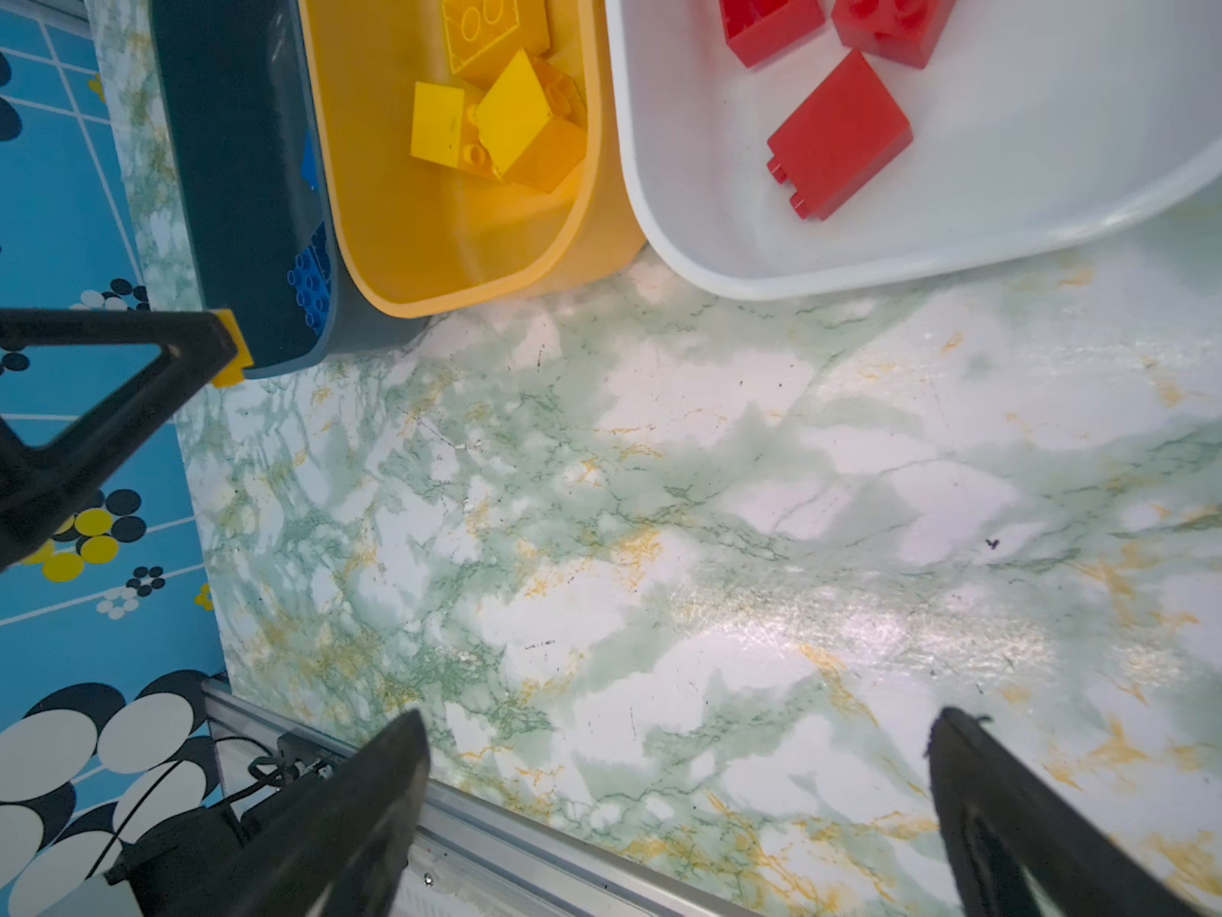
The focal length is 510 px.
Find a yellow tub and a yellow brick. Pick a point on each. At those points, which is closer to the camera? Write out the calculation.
Yellow tub: pixel (449, 240), depth ≈ 28.9 cm
Yellow brick: pixel (531, 112), depth ≈ 21.8 cm
Depths: 21.8 < 28.9
Closer to the camera: yellow brick
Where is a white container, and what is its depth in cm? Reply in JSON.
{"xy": [1081, 109], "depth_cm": 15.6}
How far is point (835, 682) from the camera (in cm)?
22.3
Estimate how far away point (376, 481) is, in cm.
38.1
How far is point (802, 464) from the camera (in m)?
0.218
